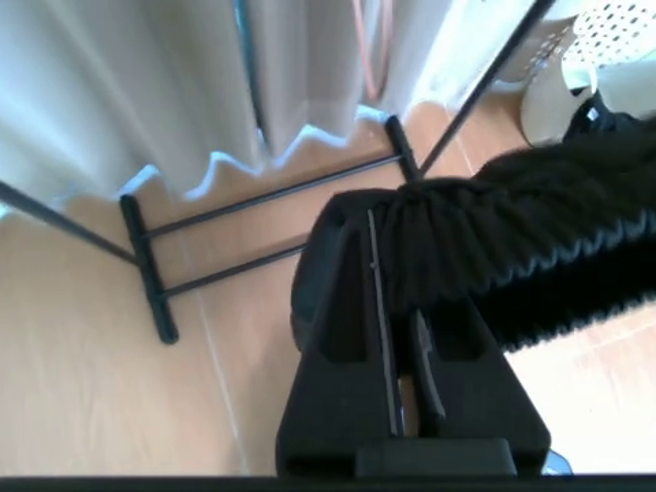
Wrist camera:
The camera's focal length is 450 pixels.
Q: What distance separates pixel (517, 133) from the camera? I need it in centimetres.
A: 135.5
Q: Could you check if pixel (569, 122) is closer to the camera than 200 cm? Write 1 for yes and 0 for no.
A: 1
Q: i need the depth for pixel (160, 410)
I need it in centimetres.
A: 110.9
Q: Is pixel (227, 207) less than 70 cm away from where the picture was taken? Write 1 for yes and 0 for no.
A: 0
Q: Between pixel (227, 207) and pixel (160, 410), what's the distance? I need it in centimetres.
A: 53.9
